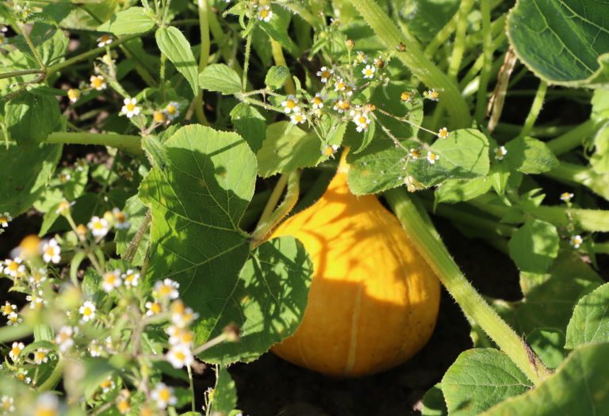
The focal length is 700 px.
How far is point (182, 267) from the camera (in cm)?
52.2
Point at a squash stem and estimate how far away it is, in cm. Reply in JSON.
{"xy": [457, 280], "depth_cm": 57.8}
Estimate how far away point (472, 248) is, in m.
0.74
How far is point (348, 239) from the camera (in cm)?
60.3
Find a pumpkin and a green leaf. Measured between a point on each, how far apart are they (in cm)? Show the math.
Pumpkin: pixel (358, 288), depth ≈ 59.2 cm
Green leaf: pixel (223, 246), depth ≈ 54.1 cm
Difference in the image plane ≈ 11.6 cm
Depth difference = 59.2 - 54.1 = 5.1 cm
Distance = √(difference in the image plane² + depth difference²) = √(11.6² + 5.1²) = 12.7 cm
